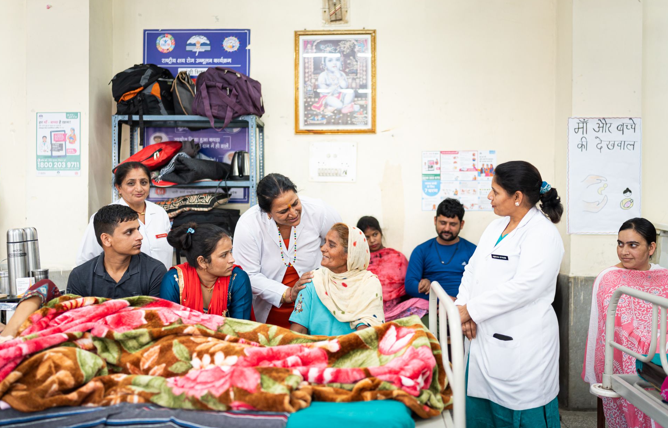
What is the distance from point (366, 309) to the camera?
7.90 feet

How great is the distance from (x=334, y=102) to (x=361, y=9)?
78 cm

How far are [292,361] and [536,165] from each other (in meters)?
3.05

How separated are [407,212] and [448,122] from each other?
0.80 m

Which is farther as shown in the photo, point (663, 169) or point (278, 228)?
point (663, 169)

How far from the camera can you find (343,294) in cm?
246

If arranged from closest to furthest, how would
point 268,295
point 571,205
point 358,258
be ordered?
point 358,258, point 268,295, point 571,205

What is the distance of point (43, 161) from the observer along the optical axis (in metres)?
3.96

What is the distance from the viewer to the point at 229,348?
71.2 inches

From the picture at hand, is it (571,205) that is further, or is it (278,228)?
(571,205)

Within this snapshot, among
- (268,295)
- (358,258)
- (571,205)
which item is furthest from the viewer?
(571,205)

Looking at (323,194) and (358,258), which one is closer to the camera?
(358,258)

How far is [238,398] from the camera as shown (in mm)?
1590

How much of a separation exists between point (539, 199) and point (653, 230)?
3.37ft

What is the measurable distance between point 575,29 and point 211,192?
2943 mm

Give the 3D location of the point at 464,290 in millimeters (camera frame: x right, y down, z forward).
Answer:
(682, 403, 2663)

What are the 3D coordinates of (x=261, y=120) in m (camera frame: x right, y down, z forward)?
(-0.59, -0.76, 4.14)

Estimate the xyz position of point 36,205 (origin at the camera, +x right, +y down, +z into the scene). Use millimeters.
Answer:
(-2261, -62, 3940)

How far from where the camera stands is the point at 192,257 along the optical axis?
2551 millimetres

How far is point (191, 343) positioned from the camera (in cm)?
184

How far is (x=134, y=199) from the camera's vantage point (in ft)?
10.8

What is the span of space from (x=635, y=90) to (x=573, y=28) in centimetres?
63

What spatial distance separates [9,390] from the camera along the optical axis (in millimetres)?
1639
